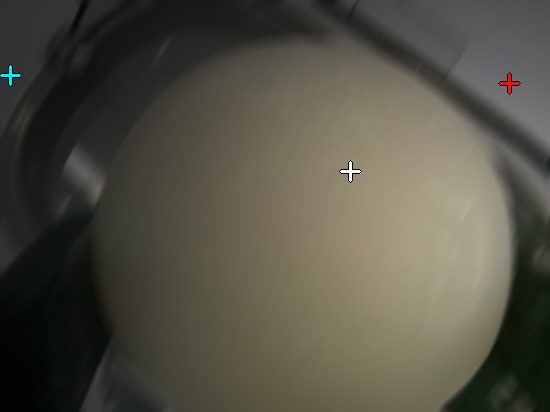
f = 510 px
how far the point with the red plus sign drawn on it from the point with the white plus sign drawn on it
0.101 meters
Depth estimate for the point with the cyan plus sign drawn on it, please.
0.169 meters
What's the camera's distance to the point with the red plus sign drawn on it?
0.150 meters
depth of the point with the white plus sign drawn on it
0.072 meters
